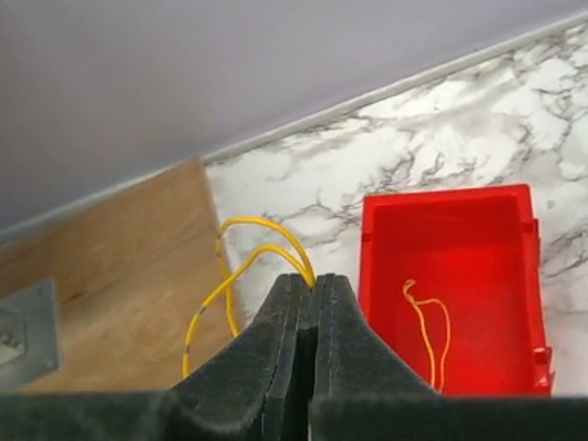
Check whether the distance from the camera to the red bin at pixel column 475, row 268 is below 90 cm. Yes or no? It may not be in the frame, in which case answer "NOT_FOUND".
yes

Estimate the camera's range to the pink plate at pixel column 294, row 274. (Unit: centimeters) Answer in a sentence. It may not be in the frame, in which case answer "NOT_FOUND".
NOT_FOUND

